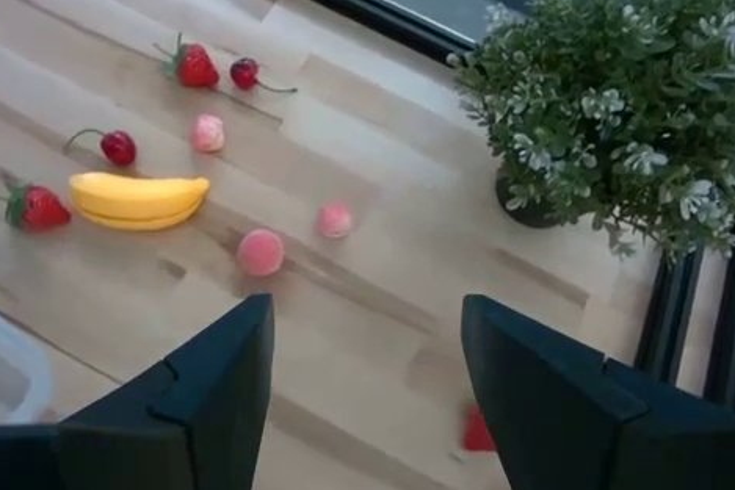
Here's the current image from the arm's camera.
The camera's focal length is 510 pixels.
(1) how far ahead along the gripper direction is the red strawberry at pixel (38, 213)
Solution: 22.9 centimetres along the approach axis.
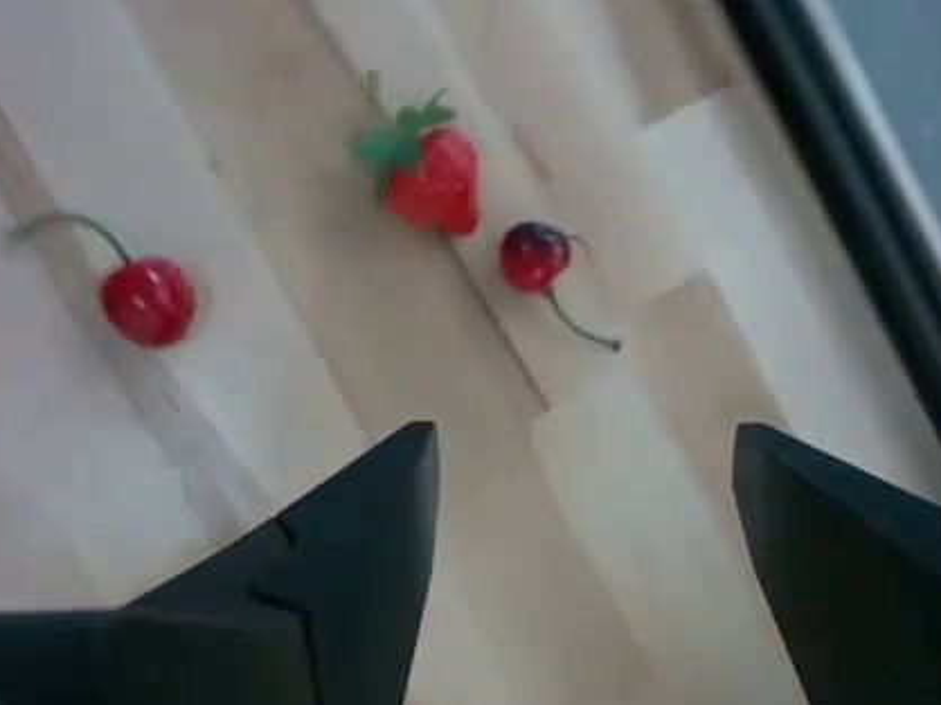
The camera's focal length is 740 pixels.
(2) how far ahead along the gripper direction is the red cherry at pixel (147, 296)
Solution: 9.7 centimetres along the approach axis.
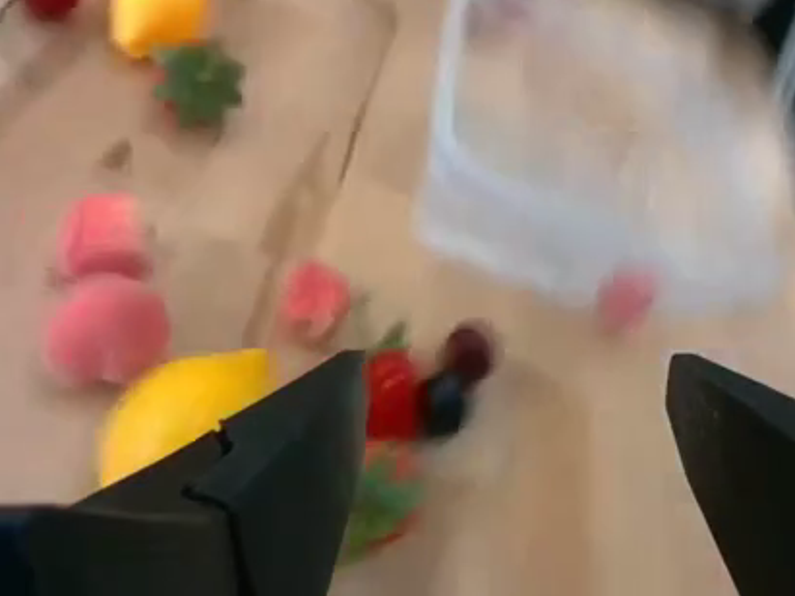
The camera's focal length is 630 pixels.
(3) how far ahead along the gripper direction is the yellow lemon at pixel (198, 389)
Solution: 4.8 centimetres along the approach axis.
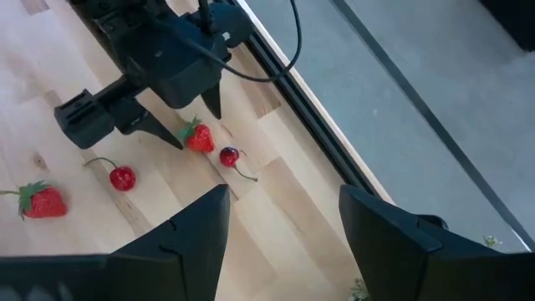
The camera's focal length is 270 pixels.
(4) how far ahead along the gripper direction is the strawberry at pixel (42, 204)
Solution: 11.9 centimetres along the approach axis.
